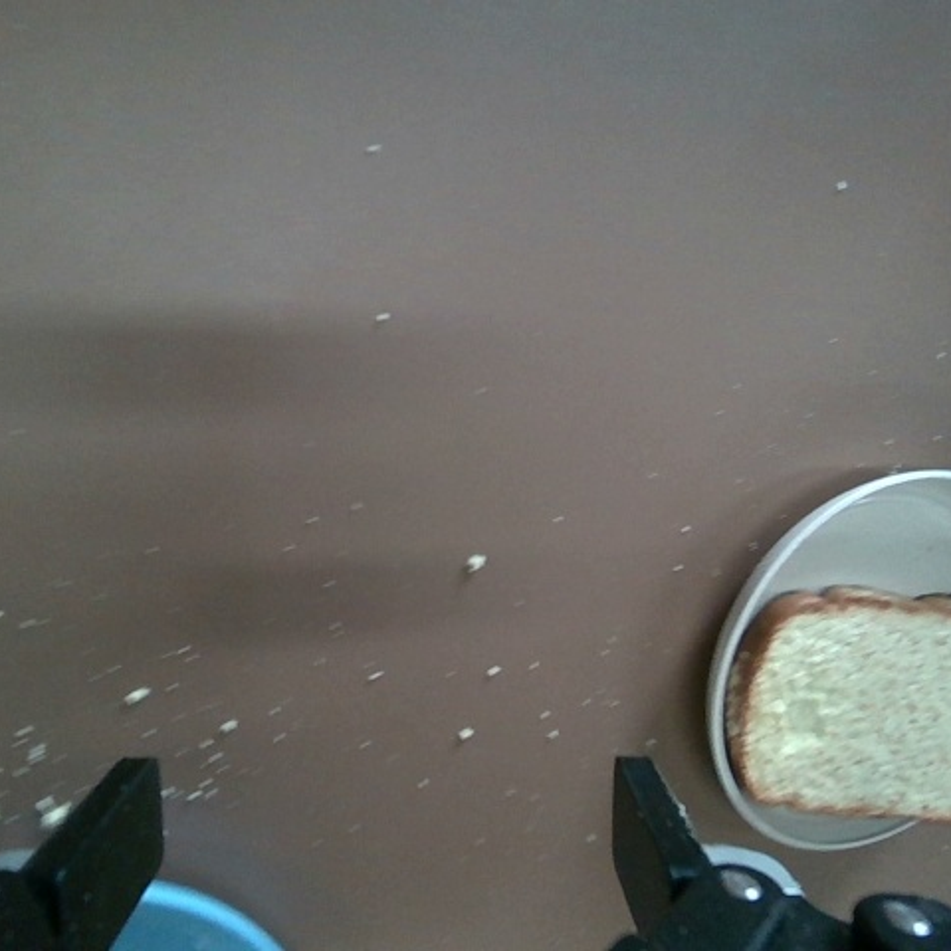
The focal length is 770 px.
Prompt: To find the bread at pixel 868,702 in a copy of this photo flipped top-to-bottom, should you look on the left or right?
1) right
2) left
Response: 1) right

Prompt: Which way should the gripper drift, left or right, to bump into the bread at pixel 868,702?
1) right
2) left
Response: 1) right

